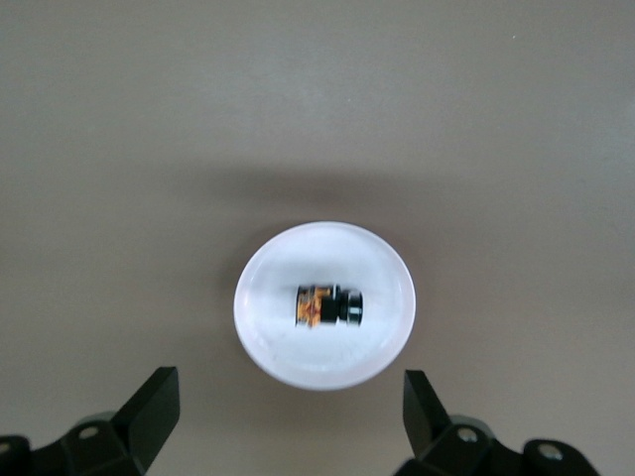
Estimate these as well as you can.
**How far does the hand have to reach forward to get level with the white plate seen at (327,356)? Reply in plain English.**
Only counting the approach direction, the white plate seen at (327,356) is forward of the fingertip plane by 0.248 metres.

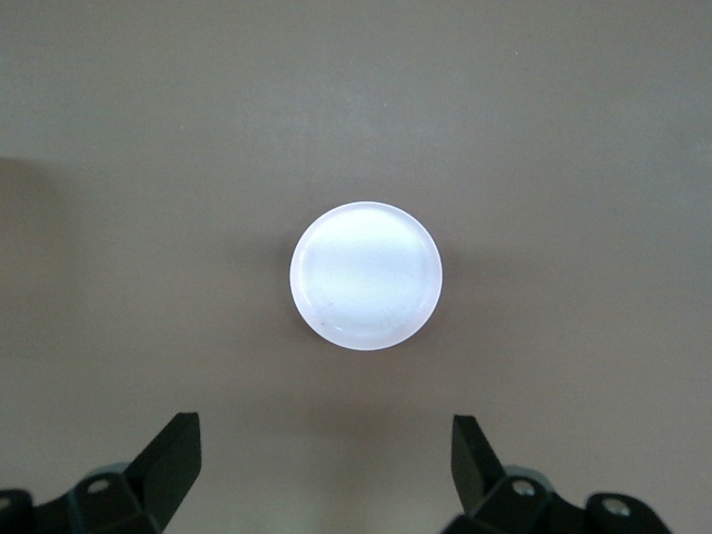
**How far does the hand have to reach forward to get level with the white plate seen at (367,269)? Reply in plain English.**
Only counting the approach direction, the white plate seen at (367,269) is forward of the fingertip plane by 0.377 metres.

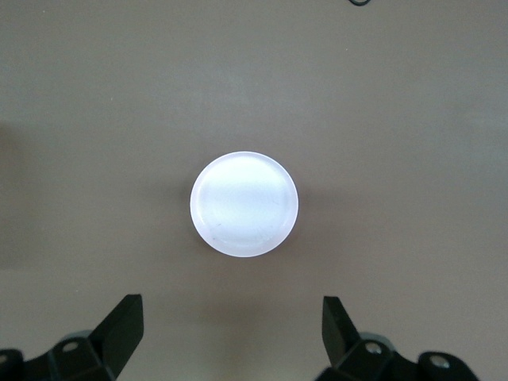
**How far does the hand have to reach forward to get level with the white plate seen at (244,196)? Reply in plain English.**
Only counting the approach direction, the white plate seen at (244,196) is forward of the fingertip plane by 0.379 metres.

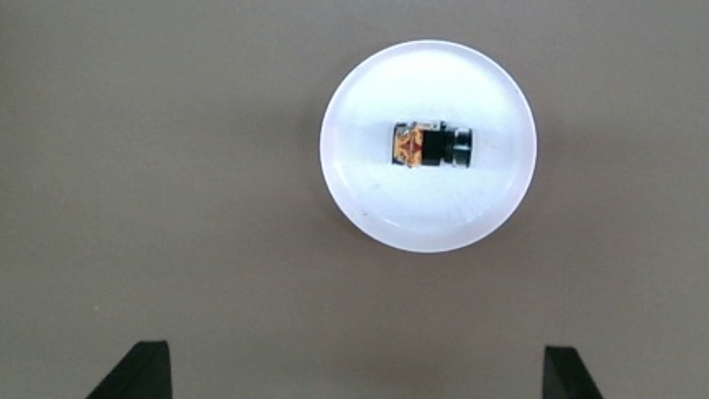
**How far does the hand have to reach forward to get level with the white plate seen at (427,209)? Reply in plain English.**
Only counting the approach direction, the white plate seen at (427,209) is forward of the fingertip plane by 0.401 metres.

